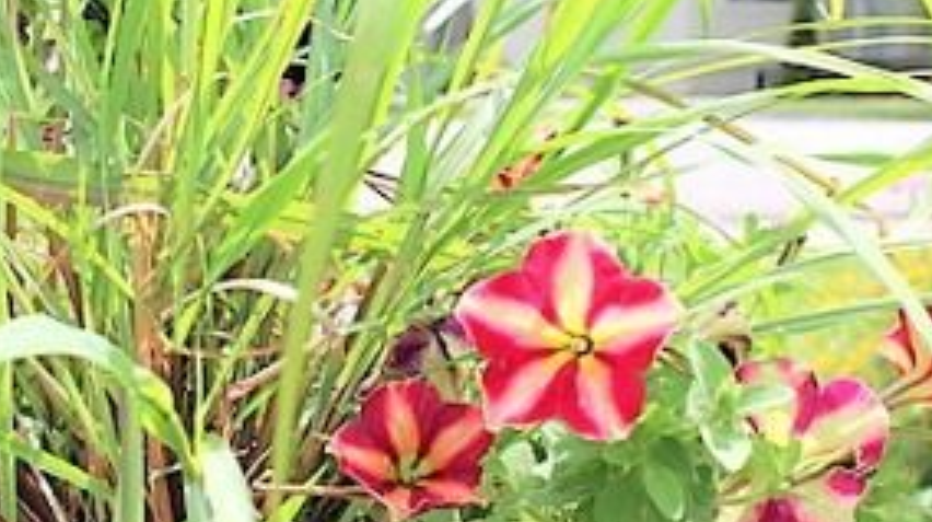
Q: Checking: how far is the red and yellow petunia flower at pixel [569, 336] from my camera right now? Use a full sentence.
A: The red and yellow petunia flower at pixel [569, 336] sits 1122 millimetres from the camera.
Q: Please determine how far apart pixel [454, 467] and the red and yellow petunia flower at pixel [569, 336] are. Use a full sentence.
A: Pixel [454, 467] and the red and yellow petunia flower at pixel [569, 336] sit about 70 millimetres from each other.
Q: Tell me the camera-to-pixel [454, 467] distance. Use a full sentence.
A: Looking through the camera, pixel [454, 467] is about 1159 millimetres away.
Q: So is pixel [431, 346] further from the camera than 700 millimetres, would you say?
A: Yes
